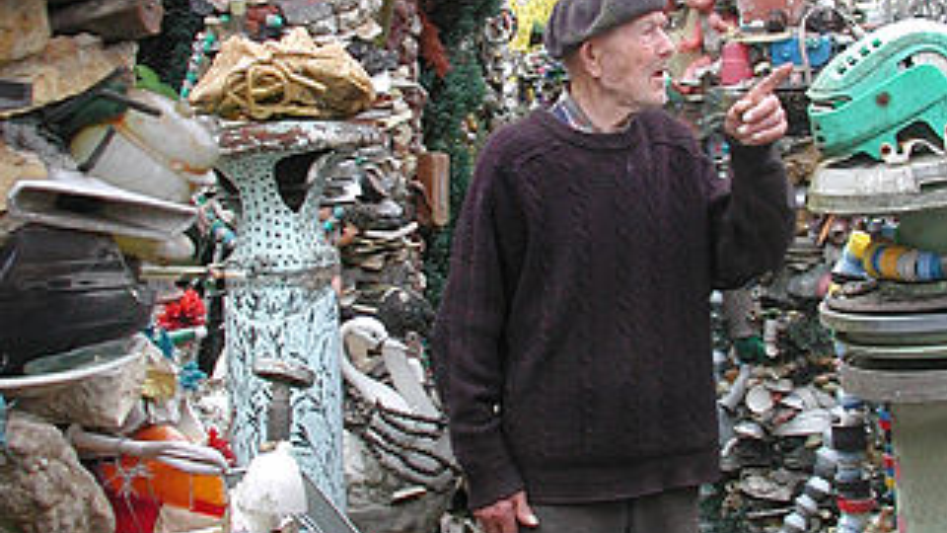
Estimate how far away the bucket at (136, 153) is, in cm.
301.0
